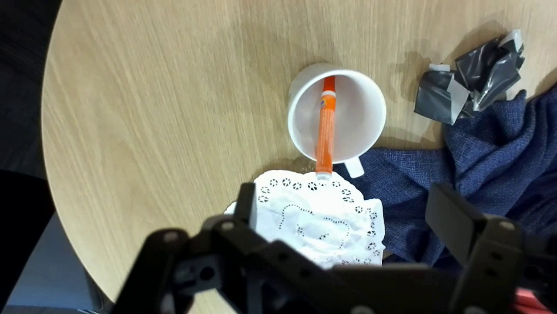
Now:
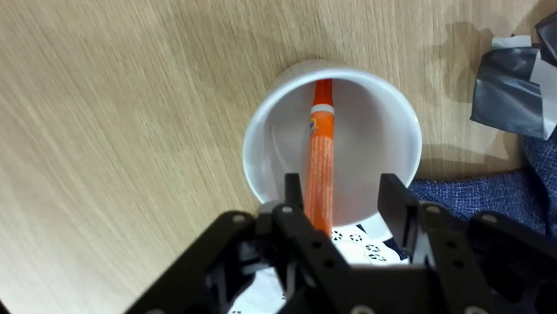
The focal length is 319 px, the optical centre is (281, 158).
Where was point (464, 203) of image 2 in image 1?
[406, 164]
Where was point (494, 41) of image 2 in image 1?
[430, 65]
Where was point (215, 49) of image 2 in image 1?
[263, 48]
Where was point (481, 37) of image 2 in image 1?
[424, 62]
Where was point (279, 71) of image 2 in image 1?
[301, 67]
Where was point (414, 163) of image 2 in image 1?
[381, 127]
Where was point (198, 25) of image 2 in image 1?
[255, 32]
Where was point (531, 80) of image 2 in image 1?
[447, 90]
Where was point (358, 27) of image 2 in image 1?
[353, 46]
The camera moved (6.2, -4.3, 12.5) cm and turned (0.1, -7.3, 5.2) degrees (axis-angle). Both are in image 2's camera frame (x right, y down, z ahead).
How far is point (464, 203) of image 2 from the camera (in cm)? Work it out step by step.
In image 1: (406, 164)
Lens distortion: small
With the camera's turn undone = (406, 164) rotated by (-0.1, 7.3, -5.2) degrees = (456, 151)
Parallax in y = 151 − 203 = -52 px
Pixels from centre = 151 − 158 = -7 px
Depth = (focal length × move down − pixels from centre × move ahead) ÷ parallax = (319 × (-4.3) − (-7) × 12.5) ÷ (-52) = (-1371.7 − (-87.5)) ÷ (-52) = -1284.2 ÷ (-52) = 24.7 cm
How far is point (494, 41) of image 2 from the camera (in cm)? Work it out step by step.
In image 1: (430, 65)
Lens distortion: small
With the camera's turn undone = (430, 65) rotated by (-0.1, 7.3, -5.2) degrees = (473, 43)
Parallax in x = 473 − 494 = -21 px
Pixels from centre = 473 − 281 = 192 px
Depth = (focal length × move right − pixels from centre × move ahead) ÷ parallax = (319 × 6.2 − 192 × 12.5) ÷ (-21) = (1977.8 − 2400) ÷ (-21) = -422.2 ÷ (-21) = 20.1 cm
